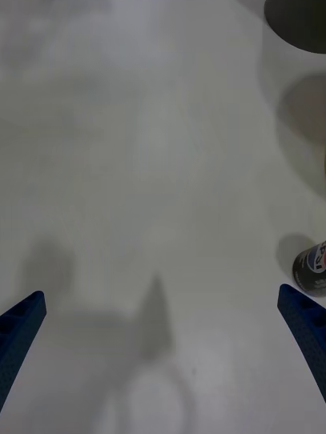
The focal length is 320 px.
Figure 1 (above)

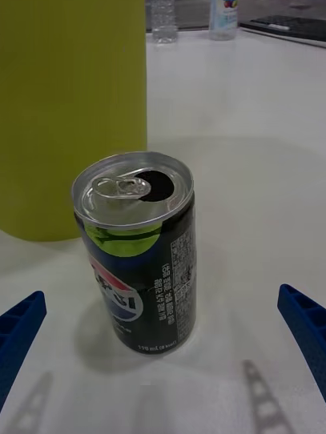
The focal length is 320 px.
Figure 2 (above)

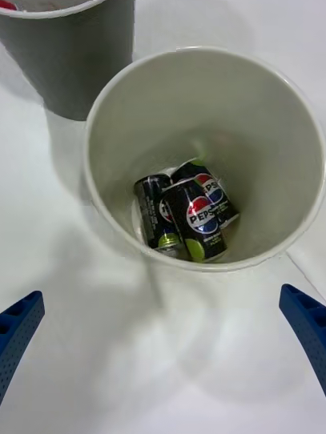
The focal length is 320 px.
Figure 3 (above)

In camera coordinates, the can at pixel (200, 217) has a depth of 0.385 m.
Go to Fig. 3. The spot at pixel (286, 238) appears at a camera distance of 0.257 m.
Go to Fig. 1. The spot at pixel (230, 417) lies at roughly 0.293 m from the camera.
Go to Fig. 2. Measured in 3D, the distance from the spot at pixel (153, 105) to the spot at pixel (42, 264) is 0.298 m.
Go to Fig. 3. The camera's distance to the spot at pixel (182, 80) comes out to 0.321 m.
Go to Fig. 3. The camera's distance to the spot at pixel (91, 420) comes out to 0.408 m.
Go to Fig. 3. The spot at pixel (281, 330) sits 0.445 m from the camera.
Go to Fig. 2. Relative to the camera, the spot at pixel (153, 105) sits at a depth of 0.451 m.
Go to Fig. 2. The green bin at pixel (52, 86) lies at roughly 0.177 m from the camera.
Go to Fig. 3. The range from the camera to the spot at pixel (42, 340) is 0.429 m.
